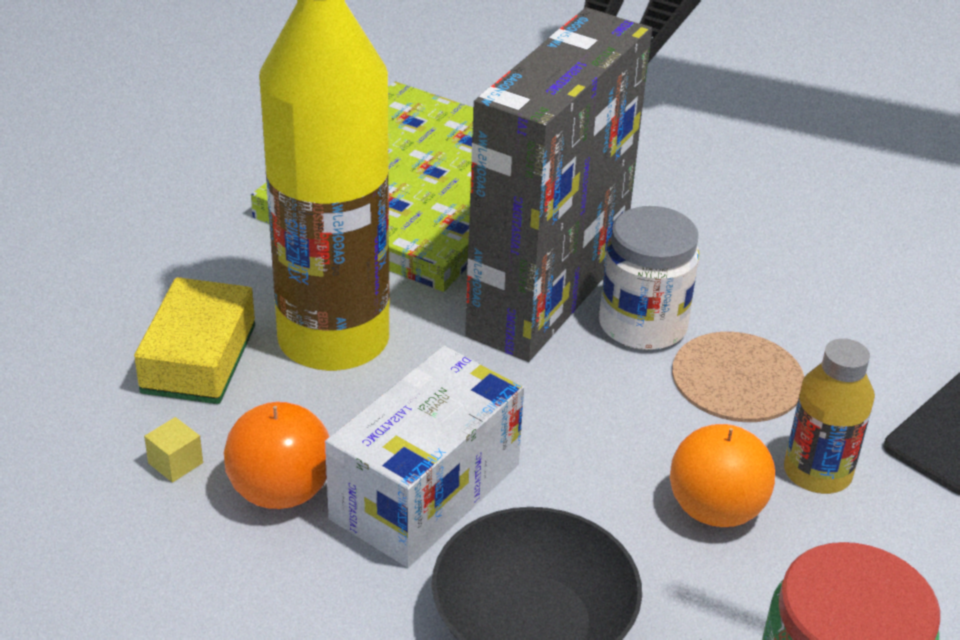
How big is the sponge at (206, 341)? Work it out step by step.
True span ≈ 7.7 cm
Opposite edges: (145, 333), (245, 347)
Span in the image = √((245 − 145)² + (347 − 333)²) = 101 px
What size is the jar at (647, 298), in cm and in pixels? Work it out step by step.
True span ≈ 11.1 cm
Opposite edges: (642, 349), (657, 206)
Span in the image = √((657 − 642)² + (349 − 206)²) = 144 px
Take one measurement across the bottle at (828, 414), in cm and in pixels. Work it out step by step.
True span ≈ 4.9 cm
Opposite edges: (796, 406), (867, 424)
Span in the image = √((867 − 796)² + (424 − 406)²) = 73 px
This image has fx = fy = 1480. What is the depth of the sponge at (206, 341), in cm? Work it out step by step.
Depth = focal length × true span ÷ span in the image = 1480 × 7.7 ÷ 101 = 112.8 cm
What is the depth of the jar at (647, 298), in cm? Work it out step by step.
Depth = focal length × true span ÷ span in the image = 1480 × 11.1 ÷ 144 = 114.1 cm
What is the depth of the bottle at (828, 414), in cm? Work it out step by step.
Depth = focal length × true span ÷ span in the image = 1480 × 4.9 ÷ 73 = 99.3 cm
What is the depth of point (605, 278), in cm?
114.4
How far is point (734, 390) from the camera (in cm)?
112.0
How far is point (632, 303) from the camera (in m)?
1.127
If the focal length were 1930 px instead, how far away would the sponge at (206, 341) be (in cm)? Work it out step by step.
Depth = focal length × true span ÷ span in the image = 1930 × 7.7 ÷ 101 = 147.1 cm
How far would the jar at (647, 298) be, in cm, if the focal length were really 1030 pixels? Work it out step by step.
Depth = focal length × true span ÷ span in the image = 1030 × 11.1 ÷ 144 = 79.4 cm
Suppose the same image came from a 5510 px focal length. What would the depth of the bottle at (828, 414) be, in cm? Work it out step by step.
Depth = focal length × true span ÷ span in the image = 5510 × 4.9 ÷ 73 = 369.8 cm
